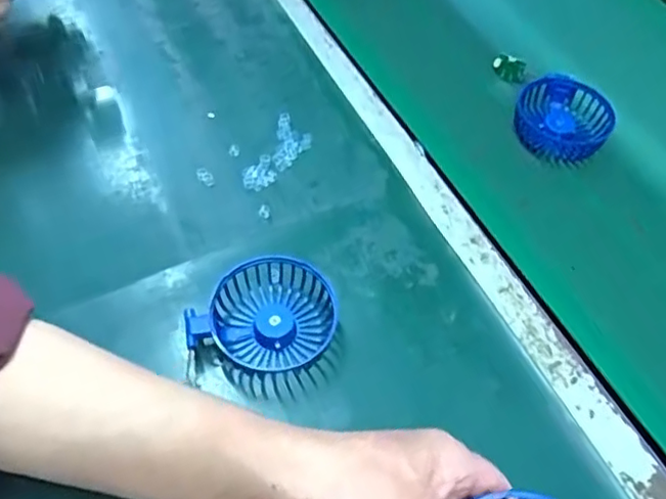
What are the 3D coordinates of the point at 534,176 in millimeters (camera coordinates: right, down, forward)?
(189, -69, 576)

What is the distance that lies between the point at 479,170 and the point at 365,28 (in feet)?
0.748

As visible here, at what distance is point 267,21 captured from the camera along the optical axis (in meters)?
0.652

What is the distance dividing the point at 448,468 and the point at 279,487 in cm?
8.0

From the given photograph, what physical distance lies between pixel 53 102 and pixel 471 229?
0.403 meters

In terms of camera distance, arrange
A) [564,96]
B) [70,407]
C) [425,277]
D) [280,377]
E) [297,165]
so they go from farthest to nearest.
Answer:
[564,96] > [297,165] > [425,277] > [280,377] > [70,407]

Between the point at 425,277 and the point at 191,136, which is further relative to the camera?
the point at 191,136

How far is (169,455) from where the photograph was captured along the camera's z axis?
0.282 m

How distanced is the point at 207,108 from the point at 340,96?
12.6 centimetres

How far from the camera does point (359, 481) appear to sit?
26.7cm

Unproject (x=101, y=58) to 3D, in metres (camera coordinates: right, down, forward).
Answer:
(-0.234, -0.193, 0.622)

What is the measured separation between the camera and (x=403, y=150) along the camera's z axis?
22.33 inches

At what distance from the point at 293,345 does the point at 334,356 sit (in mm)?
31

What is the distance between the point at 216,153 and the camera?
0.548m

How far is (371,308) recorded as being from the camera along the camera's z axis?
1.532ft

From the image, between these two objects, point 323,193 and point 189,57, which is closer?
point 323,193

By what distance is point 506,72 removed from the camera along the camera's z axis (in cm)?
63.1

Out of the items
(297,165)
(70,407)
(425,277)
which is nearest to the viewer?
(70,407)

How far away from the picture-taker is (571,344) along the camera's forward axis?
0.468 meters

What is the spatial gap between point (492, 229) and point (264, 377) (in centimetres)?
26.7

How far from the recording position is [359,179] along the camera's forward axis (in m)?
0.534

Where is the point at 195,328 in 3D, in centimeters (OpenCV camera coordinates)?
(-9.4, 5.5, 42.2)

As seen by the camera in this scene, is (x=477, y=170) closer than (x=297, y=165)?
No
